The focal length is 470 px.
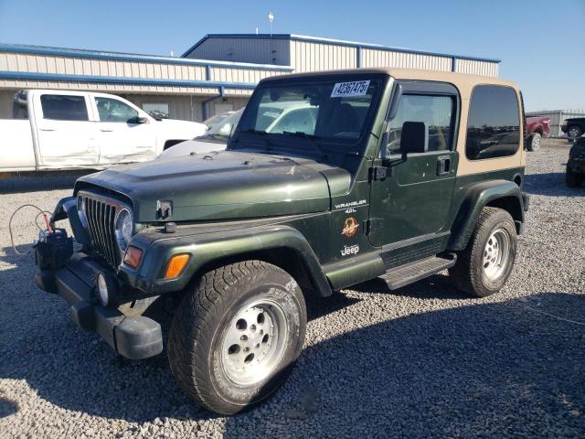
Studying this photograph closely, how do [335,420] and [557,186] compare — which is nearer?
[335,420]

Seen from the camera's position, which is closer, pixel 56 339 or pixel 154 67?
pixel 56 339

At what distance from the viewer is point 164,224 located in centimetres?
269

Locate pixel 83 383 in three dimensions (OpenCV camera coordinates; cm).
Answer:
(-140, 110, 314)

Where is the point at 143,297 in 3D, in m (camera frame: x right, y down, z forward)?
(-0.88, 0.46, 2.77)

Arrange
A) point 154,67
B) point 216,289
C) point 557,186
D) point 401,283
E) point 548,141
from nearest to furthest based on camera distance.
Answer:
point 216,289
point 401,283
point 557,186
point 154,67
point 548,141

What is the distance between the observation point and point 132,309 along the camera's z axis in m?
2.74

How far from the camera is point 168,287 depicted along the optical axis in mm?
2436

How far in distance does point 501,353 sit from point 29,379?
339 cm

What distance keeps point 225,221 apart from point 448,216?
89.1 inches

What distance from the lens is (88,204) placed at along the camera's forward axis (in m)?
3.31

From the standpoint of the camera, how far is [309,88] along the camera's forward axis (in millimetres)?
3932

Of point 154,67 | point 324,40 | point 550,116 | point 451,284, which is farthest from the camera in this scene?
point 550,116

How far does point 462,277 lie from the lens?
451cm

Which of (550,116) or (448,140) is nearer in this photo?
(448,140)

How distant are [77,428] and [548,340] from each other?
3.46m

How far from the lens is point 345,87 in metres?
3.67

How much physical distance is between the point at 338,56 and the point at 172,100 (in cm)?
832

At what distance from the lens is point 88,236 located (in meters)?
3.42

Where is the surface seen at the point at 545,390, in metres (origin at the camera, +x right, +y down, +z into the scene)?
(1.65, 1.11, 3.06)

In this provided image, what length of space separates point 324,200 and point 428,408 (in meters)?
1.45

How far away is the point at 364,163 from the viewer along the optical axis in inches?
131

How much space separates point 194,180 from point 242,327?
37.5 inches
